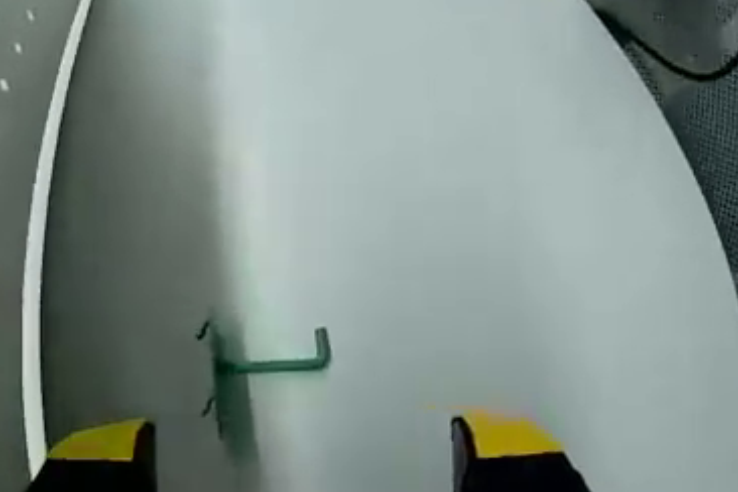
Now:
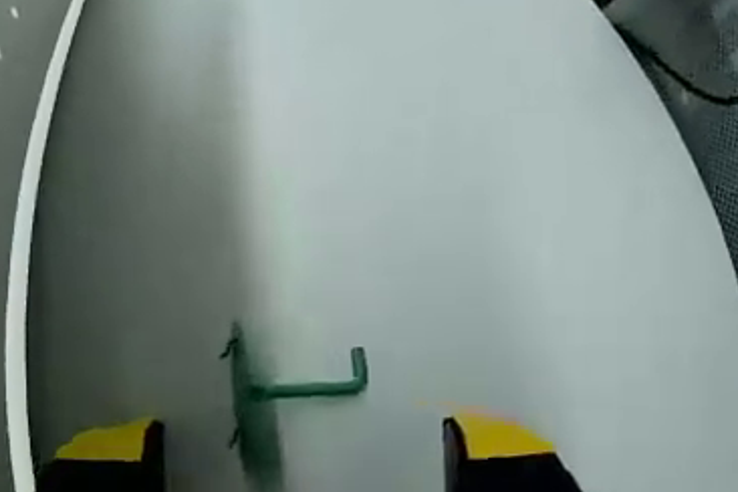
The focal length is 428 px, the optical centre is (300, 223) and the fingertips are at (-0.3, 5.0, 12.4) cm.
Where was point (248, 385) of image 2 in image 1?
[220, 361]
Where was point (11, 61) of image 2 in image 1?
[17, 93]
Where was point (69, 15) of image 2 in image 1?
[68, 47]
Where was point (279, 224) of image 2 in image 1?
[254, 222]
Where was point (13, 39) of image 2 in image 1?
[17, 73]
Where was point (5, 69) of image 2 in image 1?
[13, 101]
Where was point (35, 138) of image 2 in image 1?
[42, 166]
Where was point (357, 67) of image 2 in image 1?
[334, 72]
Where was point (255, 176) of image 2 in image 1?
[236, 181]
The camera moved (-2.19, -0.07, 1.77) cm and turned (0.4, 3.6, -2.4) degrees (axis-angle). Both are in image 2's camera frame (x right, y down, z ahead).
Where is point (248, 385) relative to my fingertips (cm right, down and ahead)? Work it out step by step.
In image 1: (220, 361)
Lens distortion: small
With the camera's turn undone = (220, 361) rotated by (-0.4, -3.6, 2.4) degrees = (186, 362)
Disparity in x = 186 − 248 = -62 px
Pixels from centre = 186 − 300 = -114 px
Depth = (focal length × move right − pixels from centre × move ahead) ÷ disparity = (428 × (-2.19) − (-114) × 1.77) ÷ (-62) = (-937.32 − (-201.78)) ÷ (-62) = -735.54 ÷ (-62) = 11.9 cm
Right of the camera ≈ -1.5 cm
Down from the camera ≈ 4.8 cm
From the fingertips = (right, down, depth) − fingertips = (-1.5, 4.8, 11.9) − (-0.3, 5.0, 12.4) = (-1.2, -0.2, -0.5) cm
Between the fingers? yes
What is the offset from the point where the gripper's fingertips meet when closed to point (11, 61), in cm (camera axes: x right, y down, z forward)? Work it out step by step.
In image 1: (17, 93)
Lens distortion: large, but it mostly cancels out here
With the camera's turn undone = (17, 93) rotated by (-0.4, -3.6, 2.4) degrees = (-17, 78)
Disparity in x = -17 − 11 = -28 px
Pixels from centre = -17 − 300 = -317 px
Depth = (focal length × move right − pixels from centre × move ahead) ÷ disparity = (428 × (-2.19) − (-317) × 1.77) ÷ (-28) = (-937.32 − (-561.09)) ÷ (-28) = -376.23 ÷ (-28) = 13.4 cm
Right of the camera ≈ -11.7 cm
Down from the camera ≈ -6.5 cm
From the fingertips = (right, down, depth) − fingertips = (-11.7, -6.5, 13.4) − (-0.3, 5.0, 12.4) = (-11.4, -11.5, 1.0) cm
Between the fingers? no
